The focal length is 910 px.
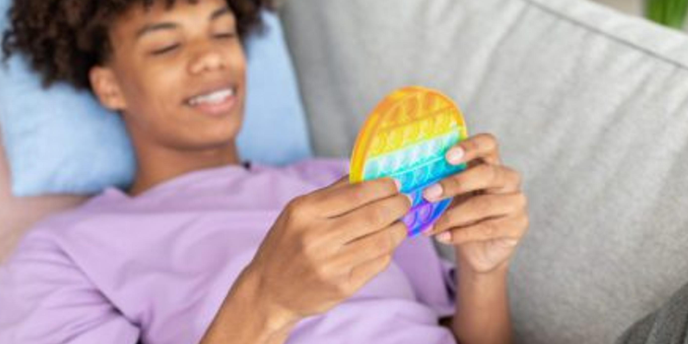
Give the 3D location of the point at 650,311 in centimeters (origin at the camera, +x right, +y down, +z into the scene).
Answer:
(40, 18, 117)

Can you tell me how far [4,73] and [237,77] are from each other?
1.36ft

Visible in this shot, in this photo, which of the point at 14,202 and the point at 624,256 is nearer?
the point at 624,256

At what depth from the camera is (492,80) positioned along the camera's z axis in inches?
56.2

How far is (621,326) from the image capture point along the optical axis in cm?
120

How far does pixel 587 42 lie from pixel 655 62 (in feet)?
0.36

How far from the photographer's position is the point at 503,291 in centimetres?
121

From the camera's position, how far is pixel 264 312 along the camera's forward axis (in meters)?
0.90

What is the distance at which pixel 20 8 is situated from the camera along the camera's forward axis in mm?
1505

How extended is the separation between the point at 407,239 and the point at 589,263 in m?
0.28

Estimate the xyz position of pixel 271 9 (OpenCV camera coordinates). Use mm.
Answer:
(-135, -302, 1695)

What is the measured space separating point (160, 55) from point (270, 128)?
1.17 ft

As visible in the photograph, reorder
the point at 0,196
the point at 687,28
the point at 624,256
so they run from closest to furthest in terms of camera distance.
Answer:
1. the point at 624,256
2. the point at 0,196
3. the point at 687,28

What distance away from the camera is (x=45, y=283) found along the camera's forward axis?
1.23 m

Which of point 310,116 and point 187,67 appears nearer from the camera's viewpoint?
point 187,67

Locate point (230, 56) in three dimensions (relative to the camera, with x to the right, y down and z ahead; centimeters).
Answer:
(-17, -18, 140)

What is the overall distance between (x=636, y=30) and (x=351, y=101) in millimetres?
528

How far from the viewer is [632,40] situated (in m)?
1.32

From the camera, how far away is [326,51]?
1711mm

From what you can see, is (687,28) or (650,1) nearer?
(650,1)

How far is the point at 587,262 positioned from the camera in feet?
4.08

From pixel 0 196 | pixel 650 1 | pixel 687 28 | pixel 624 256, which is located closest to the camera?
pixel 624 256

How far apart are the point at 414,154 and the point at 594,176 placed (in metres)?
0.41
